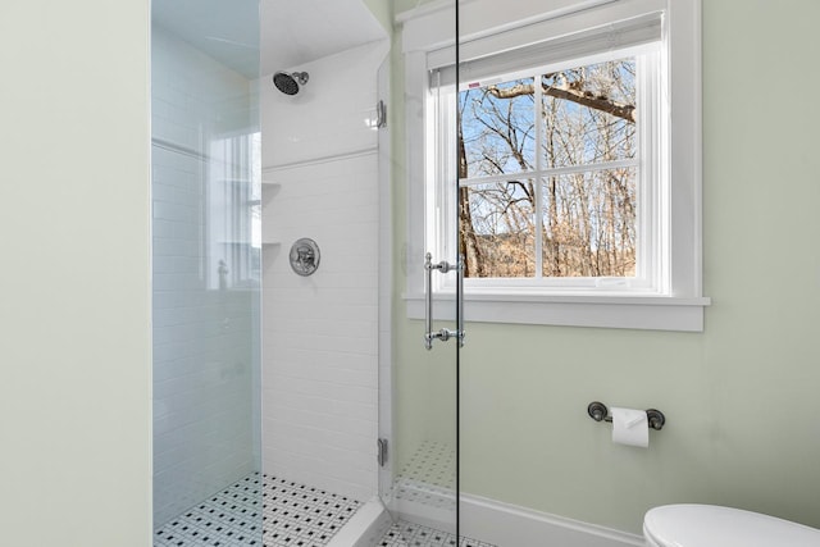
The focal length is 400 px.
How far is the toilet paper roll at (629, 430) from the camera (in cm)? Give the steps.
Endpoints: (629, 408), (629, 445)
True size ~ 11.6 cm
Apparent size = 445 - 408 = 37 px
Distance = focal length * true size / apparent size = 400 * 11.6 / 37 = 125.4 cm
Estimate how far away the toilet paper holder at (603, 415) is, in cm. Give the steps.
Endpoints: (586, 409), (665, 420)
True size ~ 26.9 cm
Apparent size = sqrt((665 - 586)**2 + (420 - 409)**2) = 80 px
Distance = focal length * true size / apparent size = 400 * 26.9 / 80 = 134.5 cm
